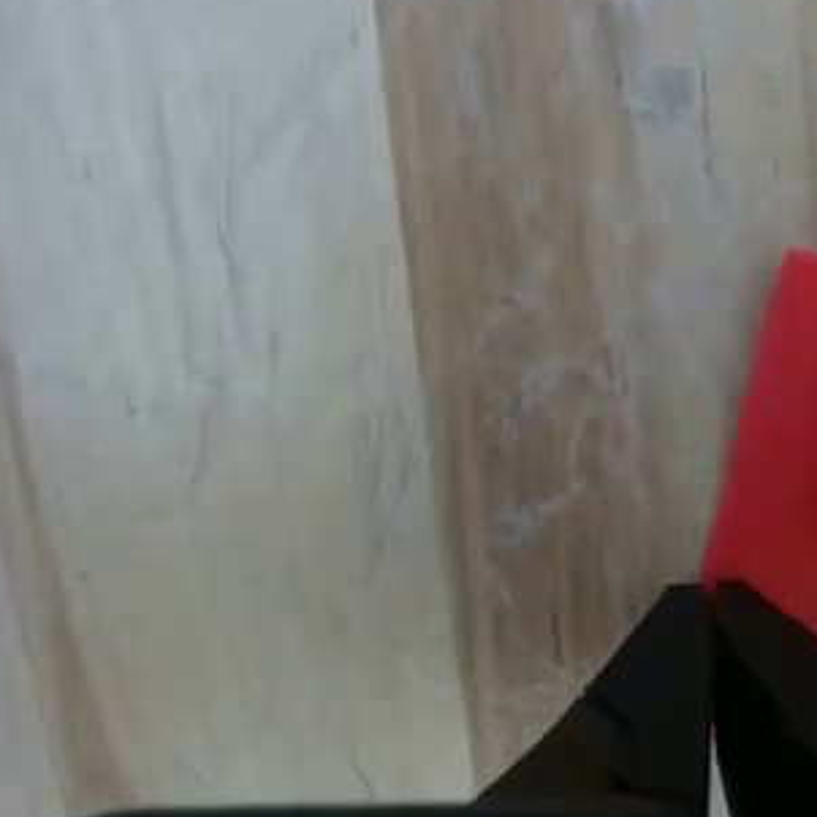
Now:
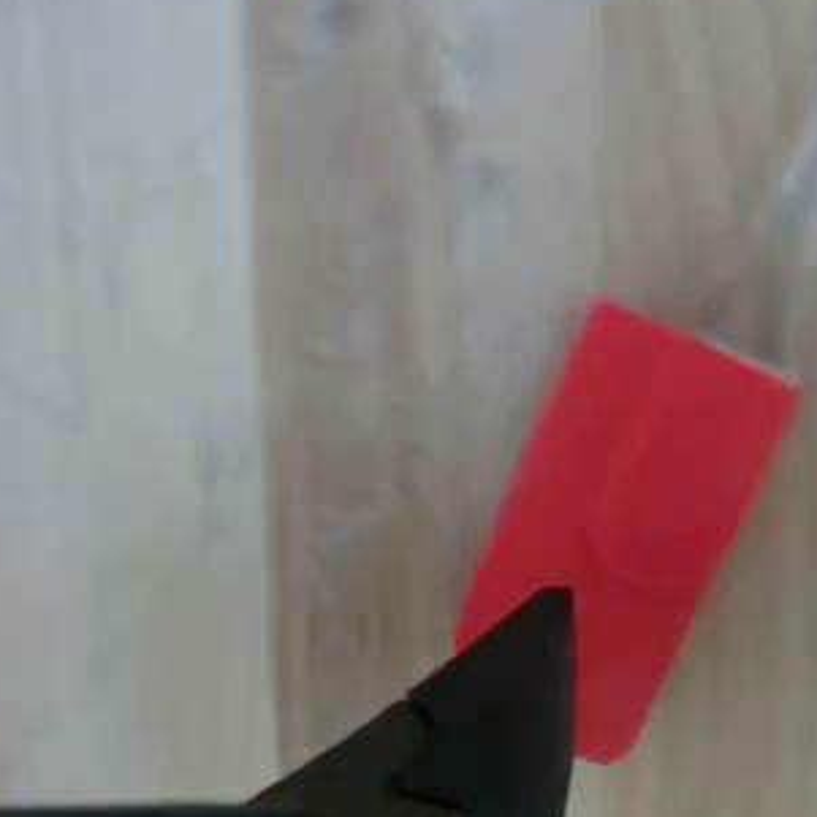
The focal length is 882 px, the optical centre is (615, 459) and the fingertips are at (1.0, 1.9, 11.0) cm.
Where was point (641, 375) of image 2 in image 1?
out of view
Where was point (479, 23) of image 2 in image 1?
out of view
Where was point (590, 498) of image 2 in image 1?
out of view
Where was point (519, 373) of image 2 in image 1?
[719, 330]
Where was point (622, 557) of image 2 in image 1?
out of view
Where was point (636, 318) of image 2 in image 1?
out of view
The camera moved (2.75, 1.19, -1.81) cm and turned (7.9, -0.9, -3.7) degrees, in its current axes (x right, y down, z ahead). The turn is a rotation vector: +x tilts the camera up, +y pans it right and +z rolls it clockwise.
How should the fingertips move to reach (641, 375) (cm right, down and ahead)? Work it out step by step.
In image 1: out of view, so can't triangulate
Depth: about 11.7 cm
Right of the camera = (x - centre x) * depth / focal length = (641 - 615) * 11.7 / 882 = 0.3 cm
Down from the camera = (y - centre y) * depth / focal length = (375 - 459) * 11.7 / 882 = -1.1 cm
Offset = (right, down, depth) - fingertips = (0.3, -1.1, 11.7) - (1.0, 1.9, 11.0) = (-0.7, -3.0, 0.7) cm
Between the fingers? no
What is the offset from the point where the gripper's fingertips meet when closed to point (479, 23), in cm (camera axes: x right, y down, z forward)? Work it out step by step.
In image 1: out of view, so can't triangulate
Depth: about 11.9 cm
Right of the camera = (x - centre x) * depth / focal length = (479 - 615) * 11.9 / 882 = -1.8 cm
Down from the camera = (y - centre y) * depth / focal length = (23 - 459) * 11.9 / 882 = -5.9 cm
Offset = (right, down, depth) - fingertips = (-1.8, -5.9, 11.9) - (1.0, 1.9, 11.0) = (-2.8, -7.8, 0.9) cm
Between the fingers? no
